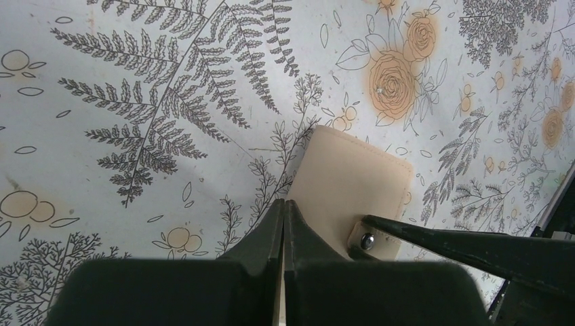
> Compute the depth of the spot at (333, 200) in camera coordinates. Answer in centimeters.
Close to 16.2 cm.
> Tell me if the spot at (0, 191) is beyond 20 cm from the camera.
No.
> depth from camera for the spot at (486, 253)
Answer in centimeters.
About 11.1 cm from the camera.
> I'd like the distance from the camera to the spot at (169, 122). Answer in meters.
Looks like 0.129 m.
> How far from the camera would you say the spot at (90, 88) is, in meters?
That's 0.115 m.
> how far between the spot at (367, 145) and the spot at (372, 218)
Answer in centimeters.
4.3 cm or so.
